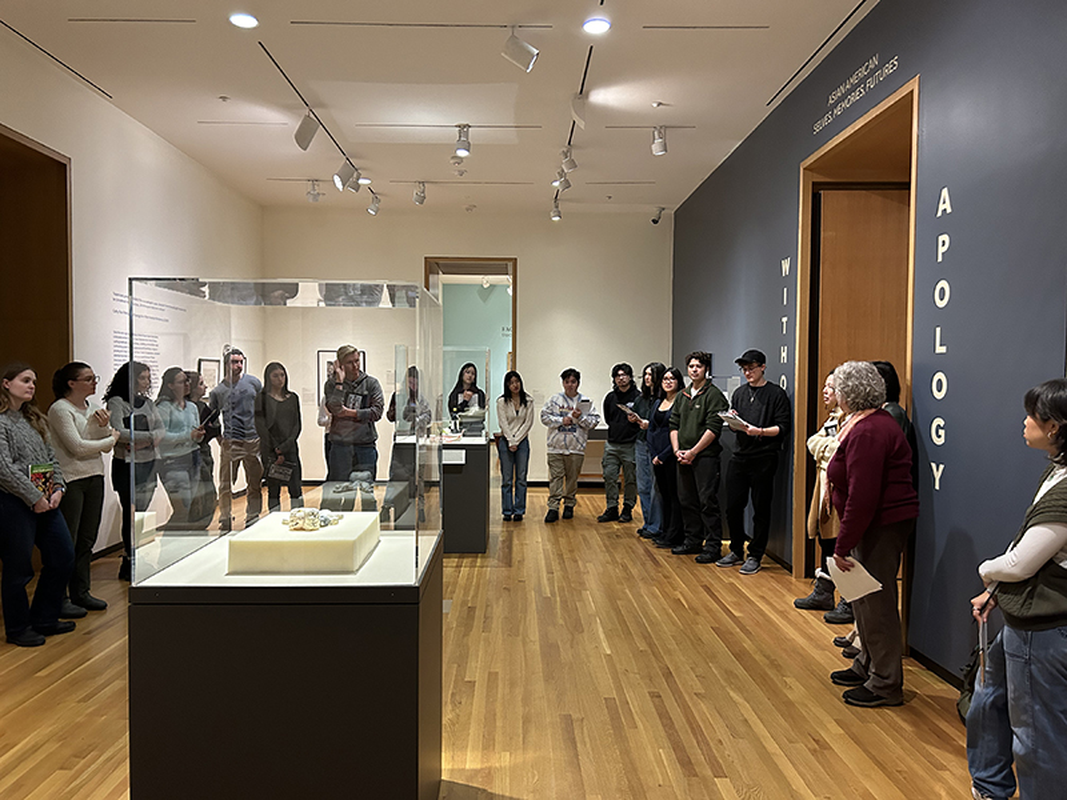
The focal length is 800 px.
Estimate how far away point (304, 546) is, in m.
2.04
